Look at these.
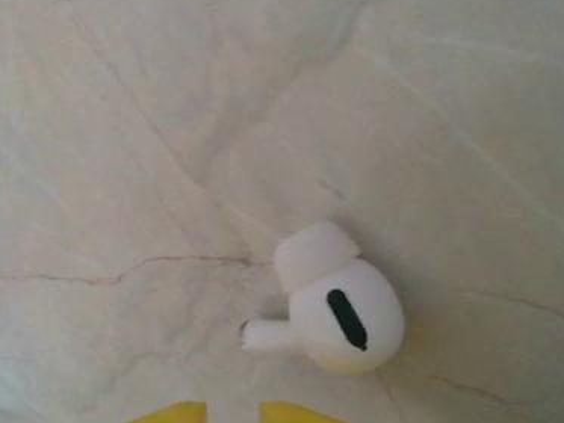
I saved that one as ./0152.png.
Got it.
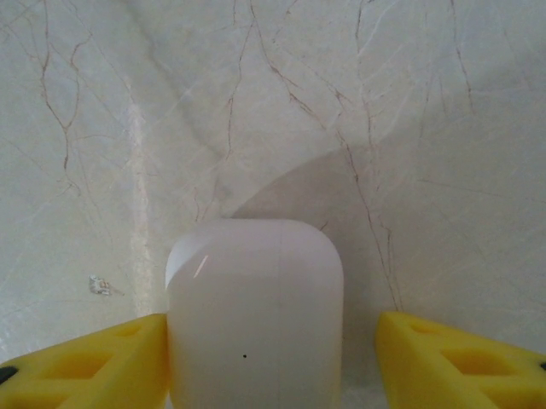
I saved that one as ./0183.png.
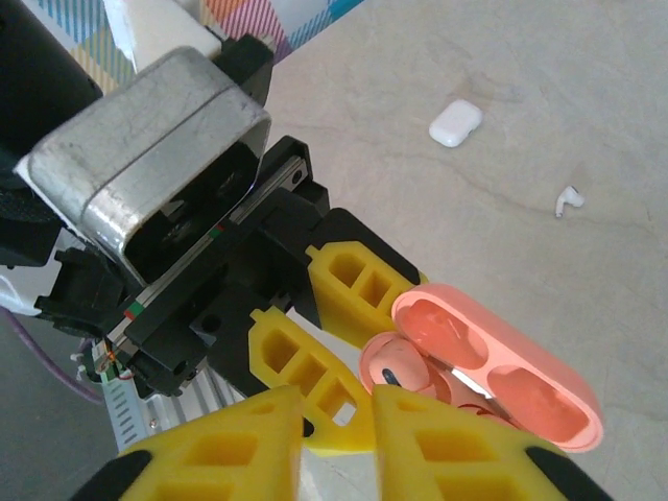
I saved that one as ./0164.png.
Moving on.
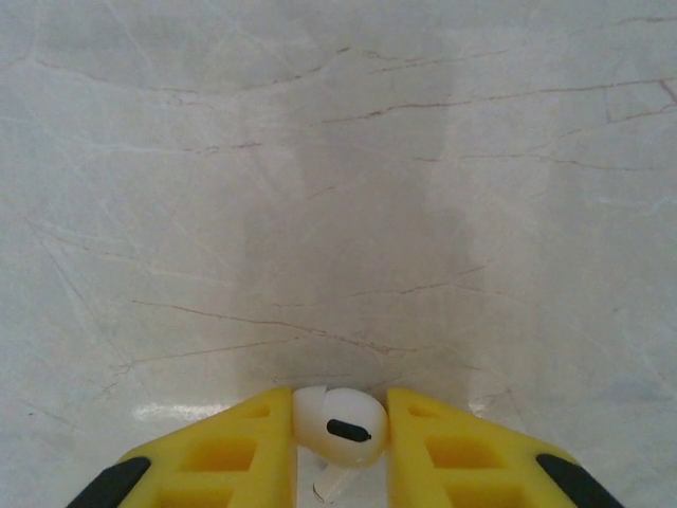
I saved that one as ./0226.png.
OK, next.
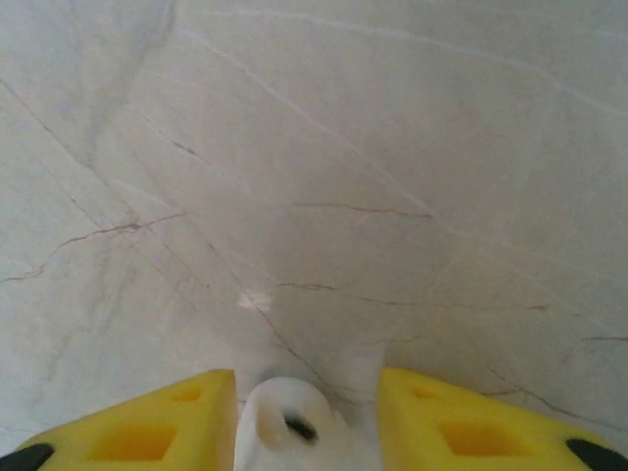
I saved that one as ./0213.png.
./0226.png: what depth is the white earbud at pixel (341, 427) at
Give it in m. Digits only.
0.082

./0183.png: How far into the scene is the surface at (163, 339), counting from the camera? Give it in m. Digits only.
0.085

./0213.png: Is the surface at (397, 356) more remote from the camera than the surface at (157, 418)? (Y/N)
Y.

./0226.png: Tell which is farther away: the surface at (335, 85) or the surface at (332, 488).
surface at (332, 488)

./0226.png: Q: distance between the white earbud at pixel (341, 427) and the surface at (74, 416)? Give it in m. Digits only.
0.067

